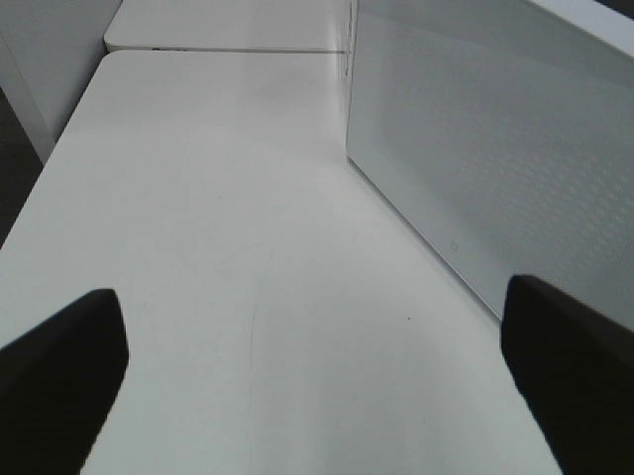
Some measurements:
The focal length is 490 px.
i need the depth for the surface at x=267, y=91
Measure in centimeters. 66.5 cm
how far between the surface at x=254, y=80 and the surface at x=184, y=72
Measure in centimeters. 10.0 cm
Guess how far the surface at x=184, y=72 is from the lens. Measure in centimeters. 69.4 cm
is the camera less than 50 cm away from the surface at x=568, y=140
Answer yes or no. yes
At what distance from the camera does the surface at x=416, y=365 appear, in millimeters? 402 mm
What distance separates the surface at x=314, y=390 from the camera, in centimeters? 38.6 cm
